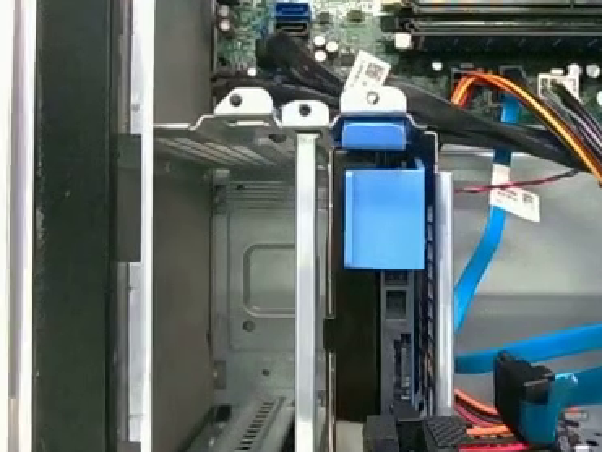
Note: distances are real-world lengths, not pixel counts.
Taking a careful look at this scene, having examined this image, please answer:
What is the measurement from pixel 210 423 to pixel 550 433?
191 millimetres

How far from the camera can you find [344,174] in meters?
0.169

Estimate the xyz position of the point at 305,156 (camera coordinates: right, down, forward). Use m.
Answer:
(0.002, -0.019, 0.175)

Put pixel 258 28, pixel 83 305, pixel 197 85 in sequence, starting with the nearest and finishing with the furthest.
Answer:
pixel 83 305 → pixel 197 85 → pixel 258 28

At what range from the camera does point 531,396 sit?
164 millimetres

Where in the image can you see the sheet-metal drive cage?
[252,144]

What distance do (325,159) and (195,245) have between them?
0.432ft

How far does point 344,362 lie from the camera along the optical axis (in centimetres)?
17.6

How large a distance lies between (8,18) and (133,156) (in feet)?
0.768

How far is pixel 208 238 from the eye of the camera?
0.323m

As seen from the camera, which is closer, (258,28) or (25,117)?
(258,28)

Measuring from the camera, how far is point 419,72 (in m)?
0.305

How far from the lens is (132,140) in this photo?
16.5cm

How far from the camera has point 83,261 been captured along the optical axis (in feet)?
0.529

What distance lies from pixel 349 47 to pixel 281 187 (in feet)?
0.252

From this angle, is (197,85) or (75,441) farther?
(197,85)

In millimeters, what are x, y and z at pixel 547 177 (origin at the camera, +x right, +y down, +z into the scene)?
(104, -20, 262)

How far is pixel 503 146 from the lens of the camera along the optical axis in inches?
9.87
